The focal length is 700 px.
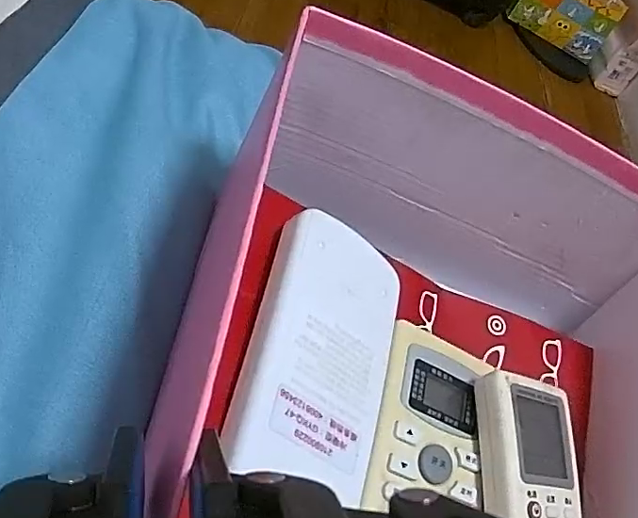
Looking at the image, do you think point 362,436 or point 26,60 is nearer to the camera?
point 362,436

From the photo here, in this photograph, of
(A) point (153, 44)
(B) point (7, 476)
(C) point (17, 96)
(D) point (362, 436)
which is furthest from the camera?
(A) point (153, 44)

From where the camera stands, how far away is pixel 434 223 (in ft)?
1.017

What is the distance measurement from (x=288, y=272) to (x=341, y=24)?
9.1cm

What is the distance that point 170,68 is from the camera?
0.341m

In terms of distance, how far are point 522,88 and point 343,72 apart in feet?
4.351

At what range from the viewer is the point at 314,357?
242 millimetres

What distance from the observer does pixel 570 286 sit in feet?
1.088

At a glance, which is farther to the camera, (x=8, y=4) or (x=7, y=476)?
(x=8, y=4)

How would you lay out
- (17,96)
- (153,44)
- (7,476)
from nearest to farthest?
(7,476) → (17,96) → (153,44)

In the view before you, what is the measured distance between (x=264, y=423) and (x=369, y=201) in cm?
12.2

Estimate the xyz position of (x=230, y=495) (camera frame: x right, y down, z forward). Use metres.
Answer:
(-0.013, 0.037, 0.106)

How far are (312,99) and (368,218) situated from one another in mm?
65

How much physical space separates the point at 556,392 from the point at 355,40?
0.171m

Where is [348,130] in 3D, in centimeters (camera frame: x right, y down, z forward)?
(1.3, -5.1, 27.9)

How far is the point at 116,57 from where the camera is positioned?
32.8 centimetres

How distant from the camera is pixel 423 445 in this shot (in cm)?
26.2

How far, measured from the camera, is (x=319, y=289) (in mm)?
256

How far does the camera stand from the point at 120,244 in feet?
0.894

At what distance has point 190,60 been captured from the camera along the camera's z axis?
1.151 feet

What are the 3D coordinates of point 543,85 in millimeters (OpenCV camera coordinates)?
(525, -390, 1531)

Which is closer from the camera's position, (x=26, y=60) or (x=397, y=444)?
(x=397, y=444)

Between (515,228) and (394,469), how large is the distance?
122 mm
